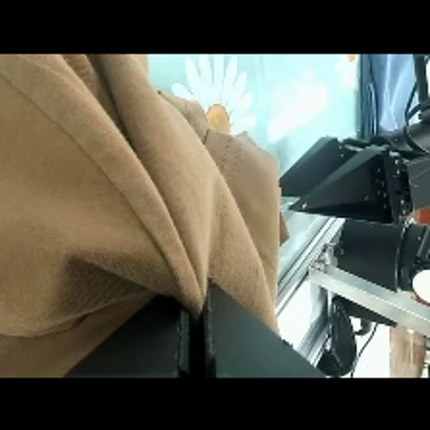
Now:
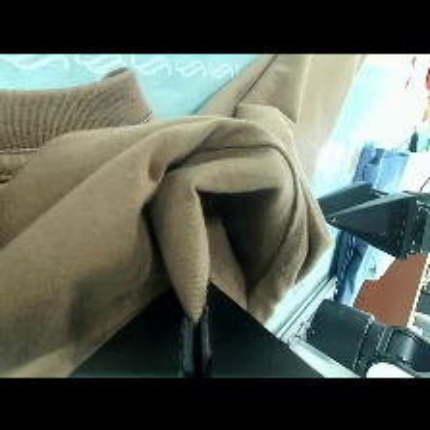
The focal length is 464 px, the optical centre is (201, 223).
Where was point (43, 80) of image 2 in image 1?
out of view
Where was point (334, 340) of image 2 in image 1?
[368, 256]
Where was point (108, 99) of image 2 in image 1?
out of view
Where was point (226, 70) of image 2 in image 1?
out of view
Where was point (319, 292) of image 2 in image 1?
hidden
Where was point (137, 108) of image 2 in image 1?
out of view
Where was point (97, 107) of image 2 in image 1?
out of view
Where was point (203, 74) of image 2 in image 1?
out of view
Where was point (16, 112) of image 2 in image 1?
out of view
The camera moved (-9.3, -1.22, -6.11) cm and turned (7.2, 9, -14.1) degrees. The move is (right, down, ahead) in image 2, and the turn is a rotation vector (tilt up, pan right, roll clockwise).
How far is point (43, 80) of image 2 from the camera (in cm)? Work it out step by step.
Same point in image 1: out of view, so can't triangulate
Depth ≈ 17.6 cm
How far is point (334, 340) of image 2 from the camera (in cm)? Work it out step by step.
Same point in image 1: (368, 256)
Lens distortion: small
With the camera's turn undone = (368, 256) rotated by (-7.2, -9, 14.1) degrees = (273, 343)
Parallax in x = 273 − 334 = -61 px
Pixels from centre = 273 − 201 = 72 px
Depth = (focal length × move right − pixels from centre × move ahead) / parallax = (464 × (-9.3) − 72 × (-6.11)) / (-61) = (-4315.2 − (-439.92)) / (-61) = -3875.28 / (-61) = 63.5 cm
